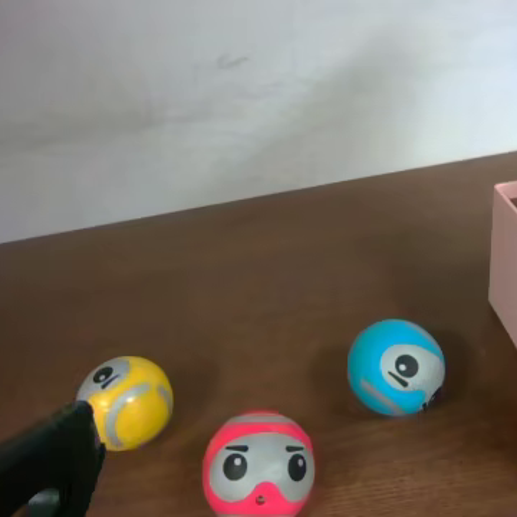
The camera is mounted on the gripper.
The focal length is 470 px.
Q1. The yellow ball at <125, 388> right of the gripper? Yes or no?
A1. no

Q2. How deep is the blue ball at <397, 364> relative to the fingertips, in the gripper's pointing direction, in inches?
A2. approx. 5.5 in

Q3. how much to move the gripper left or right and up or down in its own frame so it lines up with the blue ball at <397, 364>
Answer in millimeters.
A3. 40 mm right; 97 mm down

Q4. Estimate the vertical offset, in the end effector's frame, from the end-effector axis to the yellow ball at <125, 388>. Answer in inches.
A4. 4.7 in down

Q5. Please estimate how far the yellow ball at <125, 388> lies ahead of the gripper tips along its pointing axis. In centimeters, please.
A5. approx. 14.4 cm

